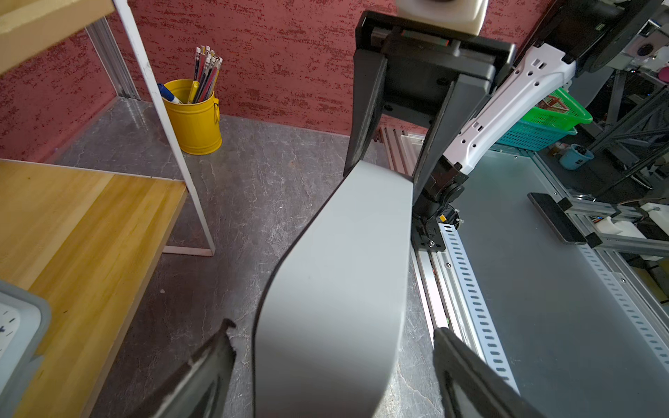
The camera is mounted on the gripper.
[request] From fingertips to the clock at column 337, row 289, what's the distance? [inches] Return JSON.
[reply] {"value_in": 1.5}
